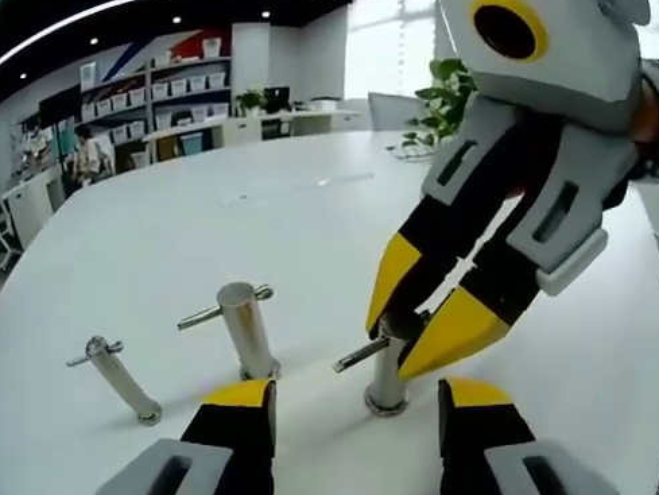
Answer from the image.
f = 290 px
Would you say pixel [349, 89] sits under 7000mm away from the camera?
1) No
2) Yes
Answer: 2)
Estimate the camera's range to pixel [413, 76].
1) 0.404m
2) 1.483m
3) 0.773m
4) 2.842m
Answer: 4)
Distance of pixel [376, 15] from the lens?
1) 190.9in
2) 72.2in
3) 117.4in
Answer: 3)
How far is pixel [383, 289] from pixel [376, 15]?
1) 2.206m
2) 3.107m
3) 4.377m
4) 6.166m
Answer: 3)
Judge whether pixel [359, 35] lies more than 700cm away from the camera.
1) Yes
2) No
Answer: 2)
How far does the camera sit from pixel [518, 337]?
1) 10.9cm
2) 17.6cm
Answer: 2)
